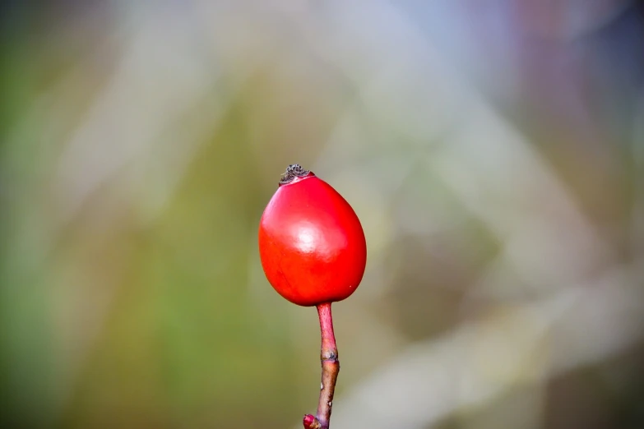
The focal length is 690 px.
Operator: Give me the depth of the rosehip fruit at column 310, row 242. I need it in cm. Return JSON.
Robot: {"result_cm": 9.2}
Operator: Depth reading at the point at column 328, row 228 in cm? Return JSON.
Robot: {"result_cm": 9.3}
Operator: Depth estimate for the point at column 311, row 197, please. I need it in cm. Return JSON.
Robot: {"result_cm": 9.5}
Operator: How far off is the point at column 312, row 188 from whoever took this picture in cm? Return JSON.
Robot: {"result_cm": 9.6}
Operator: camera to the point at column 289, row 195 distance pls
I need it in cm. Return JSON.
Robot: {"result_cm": 9.6}
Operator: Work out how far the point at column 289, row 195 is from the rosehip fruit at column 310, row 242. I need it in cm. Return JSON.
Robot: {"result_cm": 0.8}
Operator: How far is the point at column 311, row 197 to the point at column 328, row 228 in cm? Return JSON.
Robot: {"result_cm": 0.5}
